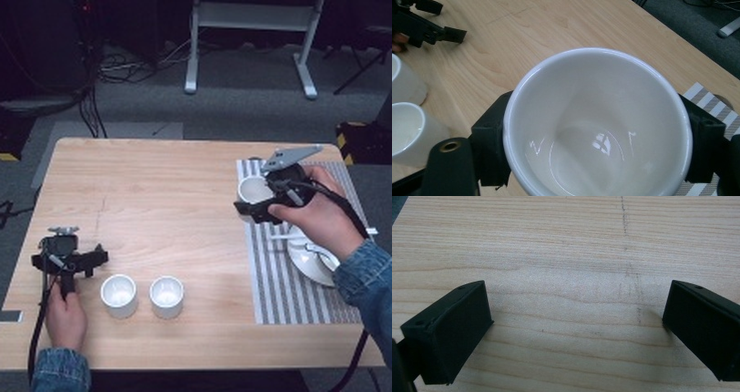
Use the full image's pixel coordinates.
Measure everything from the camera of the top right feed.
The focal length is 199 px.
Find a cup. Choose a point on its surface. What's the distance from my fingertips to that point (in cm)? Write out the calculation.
Where the fingertips would meet: pixel (587, 98), depth ≈ 11.2 cm
Cup: pixel (598, 124), depth ≈ 10.8 cm
Forward = object depth - fingertip depth = 10.8 - 11.2 = -0.4 cm
Right of the fingertips ≈ 0.5 cm
Down from the fingertips ≈ 1.4 cm
Distance = √(forward² + right² + down²) = √((-0.4)² + 0.5² + 1.4²) = 1.5 cm
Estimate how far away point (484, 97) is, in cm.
31.2
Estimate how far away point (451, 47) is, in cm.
35.7
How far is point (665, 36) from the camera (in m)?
0.412
